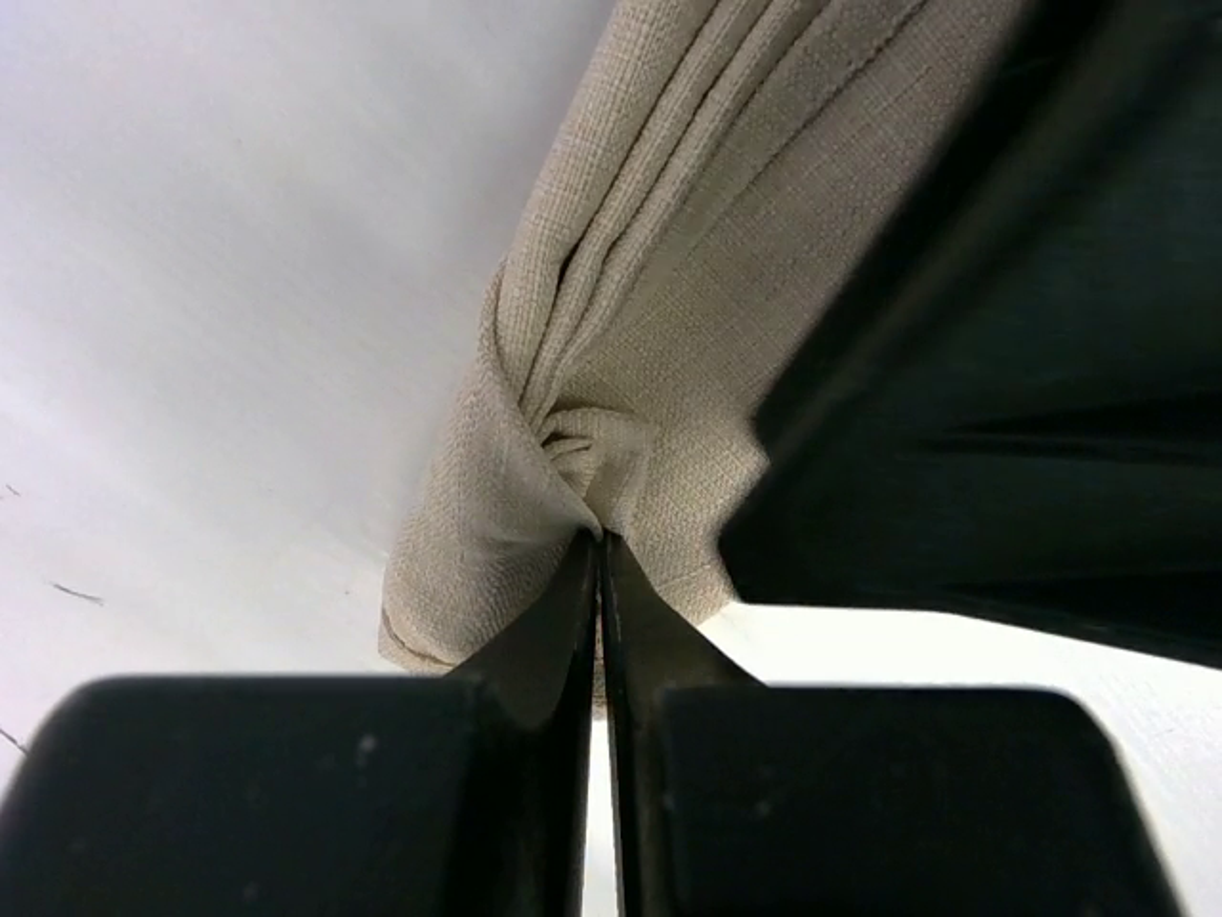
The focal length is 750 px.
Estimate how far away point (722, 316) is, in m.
0.129
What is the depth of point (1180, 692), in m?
0.175
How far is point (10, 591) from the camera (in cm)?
18.1
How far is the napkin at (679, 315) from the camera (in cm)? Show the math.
Real size: about 5.1 cm
Edges: (518, 235), (783, 367)
Size in the image = sqrt((783 - 518)^2 + (367 - 235)^2) = 296 px
Depth = focal length * real size / size in the image = 750 * 5.1 / 296 = 12.9 cm
